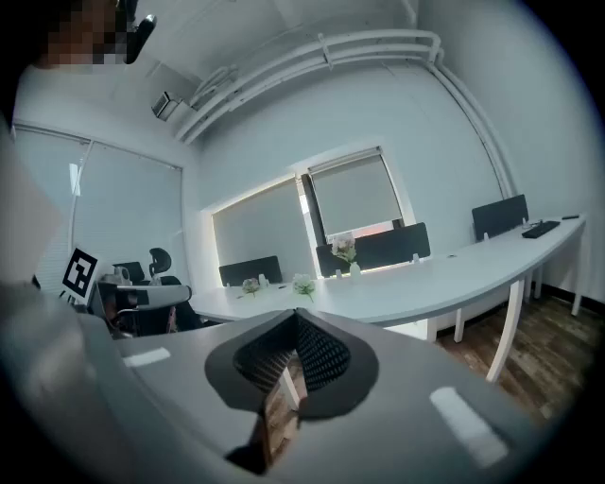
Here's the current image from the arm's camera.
Input: Please estimate how far the vase flowers @ <346, 248> lies from the surface at <325, 303>. A rough figure will do.
Output: Around 33 centimetres, point to point.
Input: What is the distance between the surface at <251, 225> and the surface at <286, 206>, measured point to point? A rough figure will do.
Output: About 45 centimetres apart.
Input: dist the surface at <375, 298> to the surface at <380, 252>? A rough figure will do.
Output: ~45 centimetres
Input: Where along the depth axis is the surface at <375, 298>, counting from the camera? A rough figure will do.
Output: Around 53 centimetres.
Input: Can you tell how far the vase flowers @ <346, 248> is from the camera? A rough figure will do.
Output: 78 centimetres or so.
Input: Who is nearer to the camera, the surface at <305, 157> or the surface at <325, 303>?
Output: The nearer one is the surface at <325, 303>.
